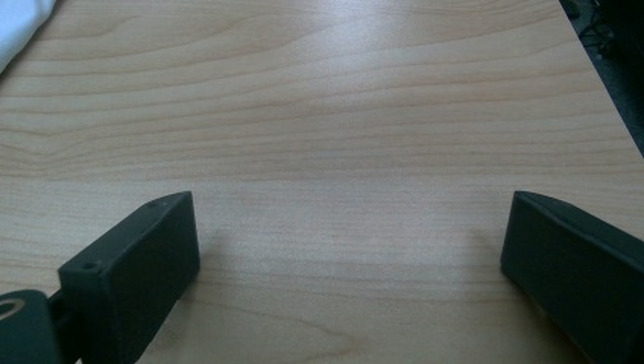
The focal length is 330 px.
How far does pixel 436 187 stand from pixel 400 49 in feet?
0.216

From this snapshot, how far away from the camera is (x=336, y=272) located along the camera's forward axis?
9.7cm

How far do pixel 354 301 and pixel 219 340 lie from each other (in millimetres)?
38

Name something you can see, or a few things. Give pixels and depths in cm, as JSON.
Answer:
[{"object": "cloth", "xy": [20, 25], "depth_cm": 13.9}]

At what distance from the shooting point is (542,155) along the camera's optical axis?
0.377ft

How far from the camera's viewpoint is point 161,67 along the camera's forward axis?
135 millimetres

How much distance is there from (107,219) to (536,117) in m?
0.154

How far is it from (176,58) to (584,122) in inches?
6.37

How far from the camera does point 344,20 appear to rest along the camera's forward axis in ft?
0.488

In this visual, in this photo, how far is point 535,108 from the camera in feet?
0.409

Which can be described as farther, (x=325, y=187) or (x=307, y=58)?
(x=307, y=58)

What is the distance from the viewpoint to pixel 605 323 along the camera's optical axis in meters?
0.060

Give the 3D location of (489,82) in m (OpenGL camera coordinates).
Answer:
(0.067, 0.040, -0.131)

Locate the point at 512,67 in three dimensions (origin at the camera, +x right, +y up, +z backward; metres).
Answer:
(0.079, 0.047, -0.135)

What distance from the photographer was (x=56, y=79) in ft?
0.435

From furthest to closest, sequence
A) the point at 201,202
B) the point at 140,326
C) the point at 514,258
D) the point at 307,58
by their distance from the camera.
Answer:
1. the point at 307,58
2. the point at 201,202
3. the point at 514,258
4. the point at 140,326

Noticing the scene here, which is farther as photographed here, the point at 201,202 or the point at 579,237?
the point at 201,202

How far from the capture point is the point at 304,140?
0.118m
